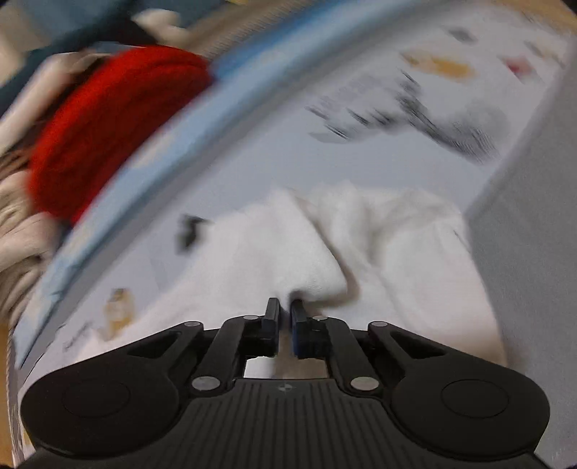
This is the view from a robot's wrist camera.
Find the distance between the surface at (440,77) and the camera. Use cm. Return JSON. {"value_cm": 27.9}
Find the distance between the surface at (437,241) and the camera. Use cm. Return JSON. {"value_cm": 17.2}
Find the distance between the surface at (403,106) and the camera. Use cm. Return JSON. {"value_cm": 28.2}
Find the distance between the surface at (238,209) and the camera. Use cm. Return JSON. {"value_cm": 31.7}
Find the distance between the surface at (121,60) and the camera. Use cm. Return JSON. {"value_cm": 47.2}
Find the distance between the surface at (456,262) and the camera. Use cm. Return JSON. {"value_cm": 16.0}
